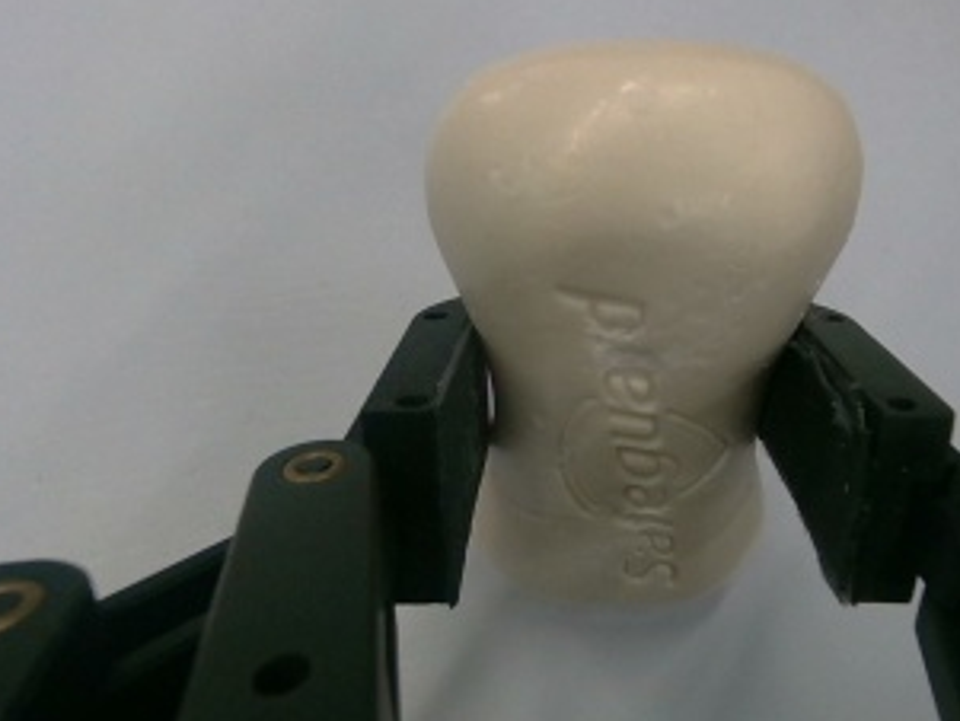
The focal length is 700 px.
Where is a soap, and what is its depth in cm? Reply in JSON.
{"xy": [642, 170], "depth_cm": 7.7}
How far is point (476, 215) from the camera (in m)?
0.083
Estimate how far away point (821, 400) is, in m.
0.088
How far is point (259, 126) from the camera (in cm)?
15.9
